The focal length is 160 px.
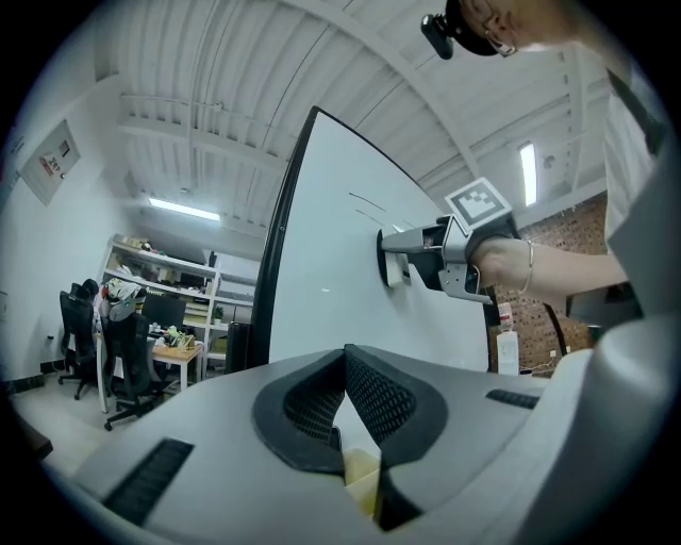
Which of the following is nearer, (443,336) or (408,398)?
(408,398)

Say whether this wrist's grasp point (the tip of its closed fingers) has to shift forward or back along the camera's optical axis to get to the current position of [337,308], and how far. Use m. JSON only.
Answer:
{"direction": "forward", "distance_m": 0.100}

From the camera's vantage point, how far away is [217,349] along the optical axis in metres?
1.921

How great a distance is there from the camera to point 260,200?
217.0cm

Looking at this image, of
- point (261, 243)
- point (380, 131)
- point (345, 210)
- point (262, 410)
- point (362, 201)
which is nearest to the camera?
point (262, 410)

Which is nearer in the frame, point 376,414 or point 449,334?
point 376,414

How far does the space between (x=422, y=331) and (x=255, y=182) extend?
7.949ft

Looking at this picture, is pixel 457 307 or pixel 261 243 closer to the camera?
pixel 457 307

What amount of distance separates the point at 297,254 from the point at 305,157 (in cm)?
20.2

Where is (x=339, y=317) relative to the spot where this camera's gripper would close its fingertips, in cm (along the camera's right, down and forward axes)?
(-1.0, 0.6, 9.8)

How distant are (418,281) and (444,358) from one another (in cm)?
22.1

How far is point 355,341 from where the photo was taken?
213mm

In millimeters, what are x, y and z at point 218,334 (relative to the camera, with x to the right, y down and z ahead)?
(-1983, 1000, 2135)

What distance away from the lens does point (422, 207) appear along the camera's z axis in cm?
54.1

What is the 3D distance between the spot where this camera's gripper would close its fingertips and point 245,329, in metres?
0.100

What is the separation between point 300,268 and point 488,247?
0.237m

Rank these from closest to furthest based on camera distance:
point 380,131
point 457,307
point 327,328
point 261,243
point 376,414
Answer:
point 376,414, point 327,328, point 457,307, point 380,131, point 261,243

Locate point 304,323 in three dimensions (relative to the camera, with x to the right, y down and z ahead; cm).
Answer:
(-4.2, 5.8, 17.8)

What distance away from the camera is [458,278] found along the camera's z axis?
0.179 metres

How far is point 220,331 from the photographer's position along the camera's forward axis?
7.112 ft

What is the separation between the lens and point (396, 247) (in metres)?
0.242

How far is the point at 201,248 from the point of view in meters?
2.717

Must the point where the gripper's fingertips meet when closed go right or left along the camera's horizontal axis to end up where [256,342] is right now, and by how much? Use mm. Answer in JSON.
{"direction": "left", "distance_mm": 91}

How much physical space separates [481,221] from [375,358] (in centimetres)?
19.7

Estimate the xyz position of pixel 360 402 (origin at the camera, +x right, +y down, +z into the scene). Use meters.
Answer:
(0.012, 0.081, 0.084)

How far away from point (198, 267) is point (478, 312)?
3.320m

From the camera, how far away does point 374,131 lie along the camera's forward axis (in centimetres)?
126.4
